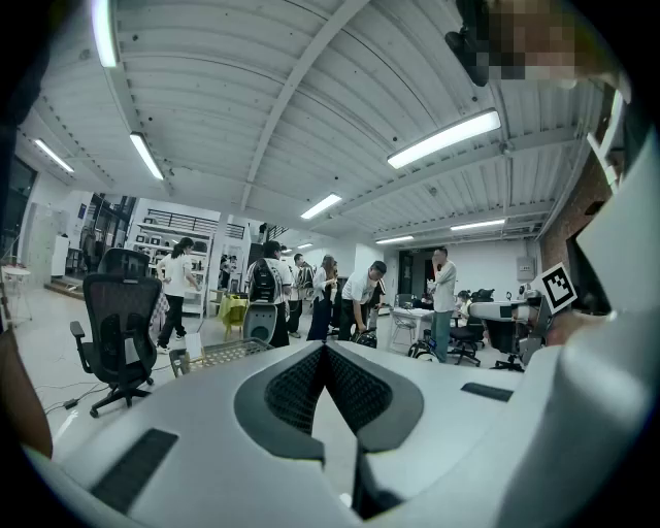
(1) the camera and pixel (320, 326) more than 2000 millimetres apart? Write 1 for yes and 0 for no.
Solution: 1
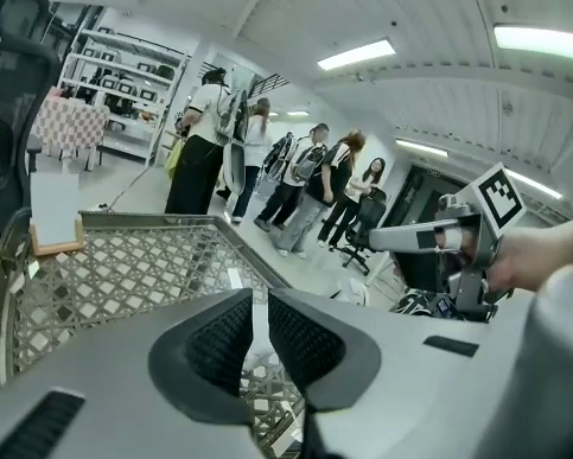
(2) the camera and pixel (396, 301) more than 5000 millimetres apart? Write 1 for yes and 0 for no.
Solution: 0
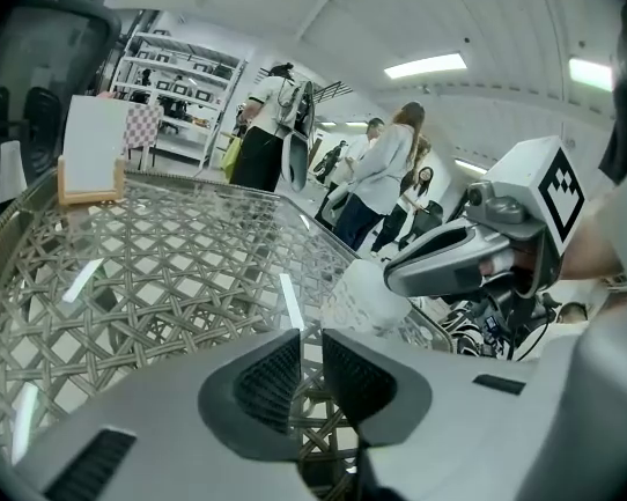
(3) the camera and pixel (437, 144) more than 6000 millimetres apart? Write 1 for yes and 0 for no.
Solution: 0
